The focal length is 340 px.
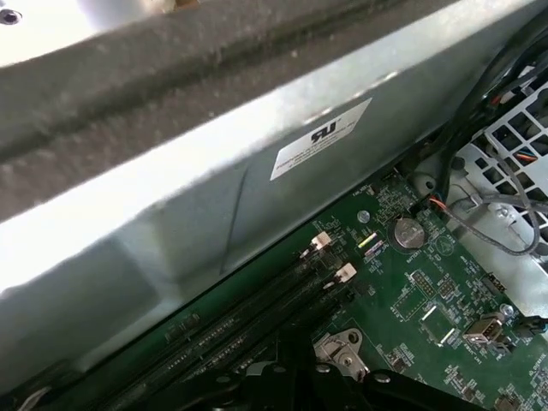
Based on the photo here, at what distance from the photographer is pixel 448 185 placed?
9.50 inches

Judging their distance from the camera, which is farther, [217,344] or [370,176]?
[370,176]

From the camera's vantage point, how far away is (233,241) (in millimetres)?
124

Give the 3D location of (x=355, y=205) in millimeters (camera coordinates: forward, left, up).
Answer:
(208, -50, 3)

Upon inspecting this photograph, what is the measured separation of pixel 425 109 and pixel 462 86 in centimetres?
2.7

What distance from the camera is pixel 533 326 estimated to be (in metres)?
0.186

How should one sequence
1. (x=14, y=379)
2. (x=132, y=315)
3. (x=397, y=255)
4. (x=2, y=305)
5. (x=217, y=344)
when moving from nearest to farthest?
1. (x=2, y=305)
2. (x=14, y=379)
3. (x=132, y=315)
4. (x=217, y=344)
5. (x=397, y=255)

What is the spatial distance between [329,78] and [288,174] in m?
0.058

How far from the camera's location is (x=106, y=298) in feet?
0.331

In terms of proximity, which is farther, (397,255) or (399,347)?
(397,255)

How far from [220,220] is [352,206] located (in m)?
0.130

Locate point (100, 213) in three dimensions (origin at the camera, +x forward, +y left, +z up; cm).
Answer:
(2.9, 1.5, 0.0)

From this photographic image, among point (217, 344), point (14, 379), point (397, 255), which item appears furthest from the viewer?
point (397, 255)

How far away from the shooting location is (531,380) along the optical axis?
0.187 meters

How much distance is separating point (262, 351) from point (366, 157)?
0.104m

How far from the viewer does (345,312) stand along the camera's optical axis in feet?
0.593

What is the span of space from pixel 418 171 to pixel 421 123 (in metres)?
0.078

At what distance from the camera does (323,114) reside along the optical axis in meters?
0.038

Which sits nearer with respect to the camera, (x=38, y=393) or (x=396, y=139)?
(x=38, y=393)

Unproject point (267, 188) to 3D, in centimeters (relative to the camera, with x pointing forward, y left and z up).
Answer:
(9.6, 0.2, 0.6)

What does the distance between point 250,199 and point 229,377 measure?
0.056 meters

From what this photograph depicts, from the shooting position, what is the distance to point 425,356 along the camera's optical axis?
180mm

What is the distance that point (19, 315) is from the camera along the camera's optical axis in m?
0.073
